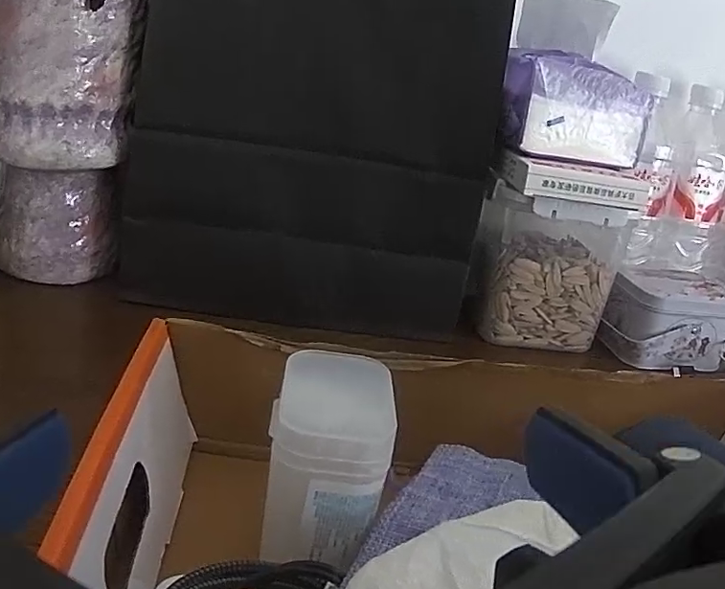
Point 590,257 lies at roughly 53.6 cm from the camera.
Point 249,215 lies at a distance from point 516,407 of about 24.5 cm.
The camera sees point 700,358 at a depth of 55.5 cm.
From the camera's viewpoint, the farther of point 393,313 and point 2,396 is point 393,313.
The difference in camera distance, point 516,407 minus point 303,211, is -14.8 cm.
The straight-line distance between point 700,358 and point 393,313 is 26.7 cm.
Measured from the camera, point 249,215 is 50.5 cm away.
